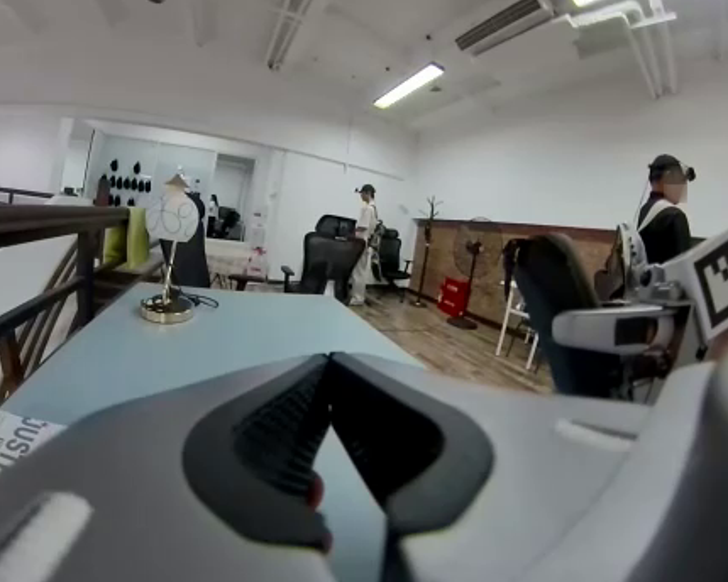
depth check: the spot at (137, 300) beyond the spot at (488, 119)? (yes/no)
no
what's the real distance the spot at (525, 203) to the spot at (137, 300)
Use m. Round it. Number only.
3.7
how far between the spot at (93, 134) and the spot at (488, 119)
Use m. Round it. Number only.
6.7
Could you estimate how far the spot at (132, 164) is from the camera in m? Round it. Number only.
3.1
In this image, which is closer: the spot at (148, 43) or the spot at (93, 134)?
spot at (148, 43)
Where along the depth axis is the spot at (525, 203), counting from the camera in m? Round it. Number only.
2.9
